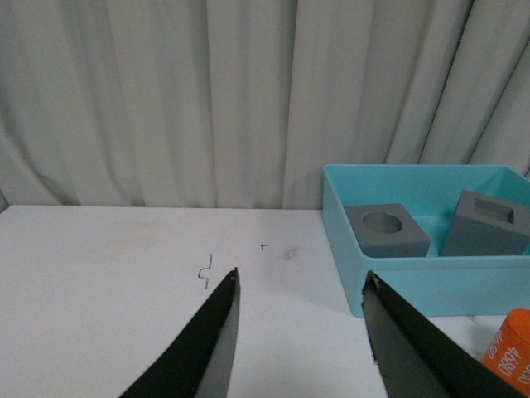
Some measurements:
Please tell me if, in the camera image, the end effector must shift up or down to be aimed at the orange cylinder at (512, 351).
For pointing at the orange cylinder at (512, 351), the required shift in the wrist image is down.
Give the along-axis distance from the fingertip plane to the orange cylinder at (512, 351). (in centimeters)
Counting only the direction the gripper points, the orange cylinder at (512, 351) is ahead of the jaw tips by 11 cm.
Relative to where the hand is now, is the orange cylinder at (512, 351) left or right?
To bring the tool in line with the orange cylinder at (512, 351), nudge it right.
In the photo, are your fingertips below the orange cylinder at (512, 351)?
No.
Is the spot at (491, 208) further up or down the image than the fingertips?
The spot at (491, 208) is further up in the image.
